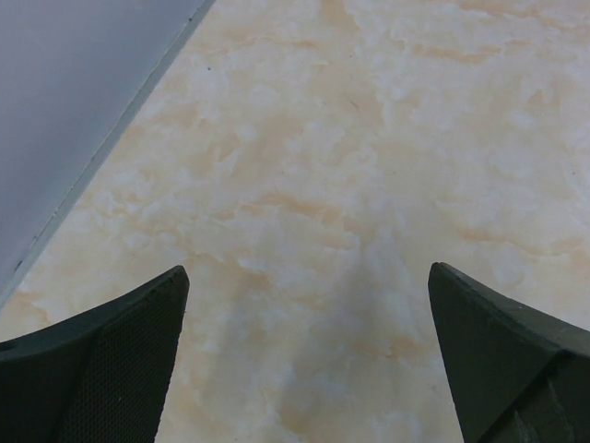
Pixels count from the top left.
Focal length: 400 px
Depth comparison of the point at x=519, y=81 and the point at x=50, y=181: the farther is the point at x=50, y=181.
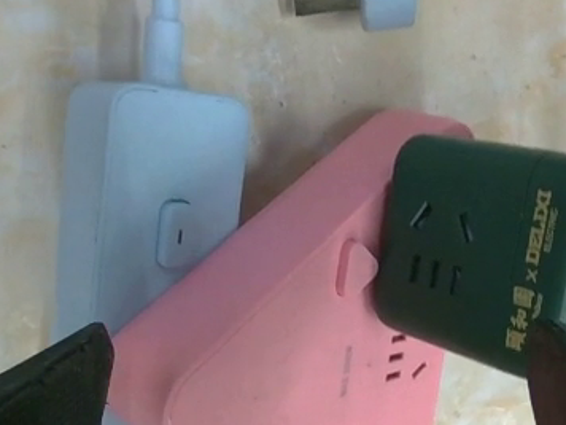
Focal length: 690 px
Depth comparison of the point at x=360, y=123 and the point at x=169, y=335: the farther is the point at x=360, y=123.
